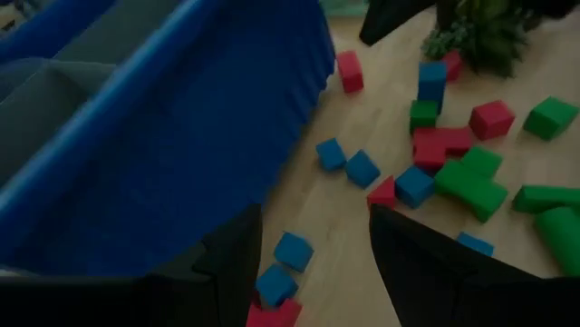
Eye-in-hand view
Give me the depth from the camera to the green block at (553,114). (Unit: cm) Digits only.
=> 30.3
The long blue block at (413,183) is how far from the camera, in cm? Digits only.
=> 30.6
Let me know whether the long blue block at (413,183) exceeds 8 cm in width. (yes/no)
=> No
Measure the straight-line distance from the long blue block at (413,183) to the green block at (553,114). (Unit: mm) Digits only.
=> 162
